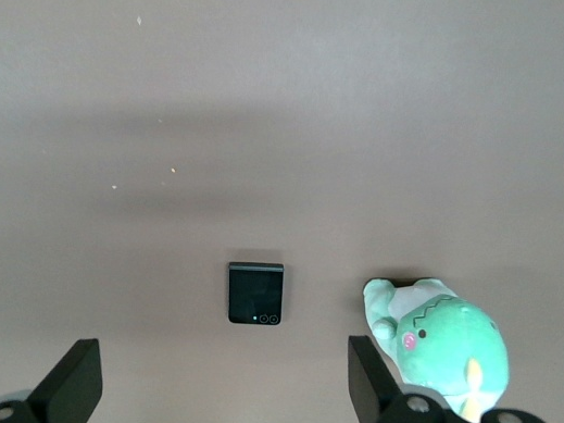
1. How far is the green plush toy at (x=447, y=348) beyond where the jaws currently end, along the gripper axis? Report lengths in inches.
8.2 inches
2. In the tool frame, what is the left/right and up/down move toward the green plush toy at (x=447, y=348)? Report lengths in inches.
right by 7.6 inches, then down by 4.3 inches
